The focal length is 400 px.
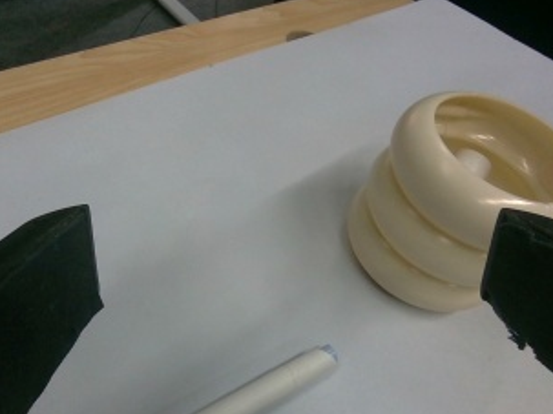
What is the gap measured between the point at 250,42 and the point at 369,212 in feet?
0.925

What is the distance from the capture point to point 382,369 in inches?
8.76

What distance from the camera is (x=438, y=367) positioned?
23.1cm

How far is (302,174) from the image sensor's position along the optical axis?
0.991 ft

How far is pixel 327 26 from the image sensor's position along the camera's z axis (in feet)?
1.640

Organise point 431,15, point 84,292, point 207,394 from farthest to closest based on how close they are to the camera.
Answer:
1. point 431,15
2. point 207,394
3. point 84,292

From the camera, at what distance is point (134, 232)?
240mm

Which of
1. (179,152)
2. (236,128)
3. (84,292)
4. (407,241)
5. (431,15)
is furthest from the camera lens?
(431,15)

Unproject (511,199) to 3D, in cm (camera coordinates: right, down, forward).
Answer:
(10.3, -0.3, 18.0)

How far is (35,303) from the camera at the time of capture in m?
0.065

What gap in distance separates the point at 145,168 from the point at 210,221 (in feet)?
0.206

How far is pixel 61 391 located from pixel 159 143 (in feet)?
0.572

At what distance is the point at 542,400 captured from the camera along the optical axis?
233 mm

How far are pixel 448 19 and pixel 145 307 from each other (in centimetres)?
53.6

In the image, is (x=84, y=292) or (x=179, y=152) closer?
(x=84, y=292)

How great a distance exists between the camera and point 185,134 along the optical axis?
30.2 centimetres

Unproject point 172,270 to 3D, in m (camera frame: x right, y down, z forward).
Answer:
(-0.061, 0.038, 0.230)

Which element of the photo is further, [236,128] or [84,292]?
[236,128]

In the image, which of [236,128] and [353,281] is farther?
[236,128]

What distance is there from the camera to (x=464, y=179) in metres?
0.184

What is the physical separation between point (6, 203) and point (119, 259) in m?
0.081

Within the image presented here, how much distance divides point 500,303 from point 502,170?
19.7 cm

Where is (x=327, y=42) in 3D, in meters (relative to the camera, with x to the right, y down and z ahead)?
(0.055, -0.178, 0.433)
